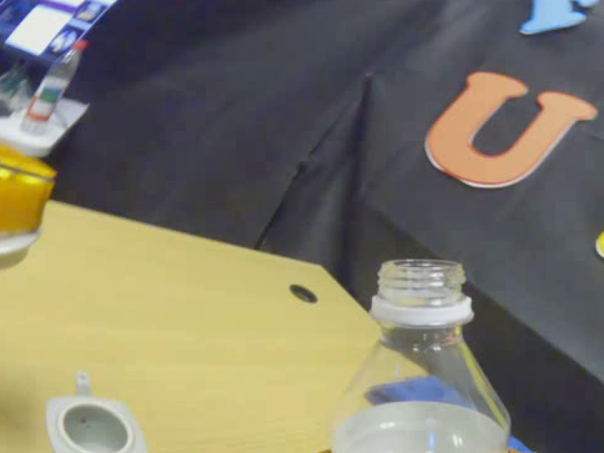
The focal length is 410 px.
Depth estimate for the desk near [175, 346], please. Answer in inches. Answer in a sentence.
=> From the viewpoint of this photo, the desk near [175, 346] is 18.2in away.
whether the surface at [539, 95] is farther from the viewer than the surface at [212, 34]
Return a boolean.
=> false
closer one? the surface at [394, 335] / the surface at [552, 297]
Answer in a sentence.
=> Between the surface at [552, 297] and the surface at [394, 335], the nearer to the camera turns out to be the surface at [394, 335].
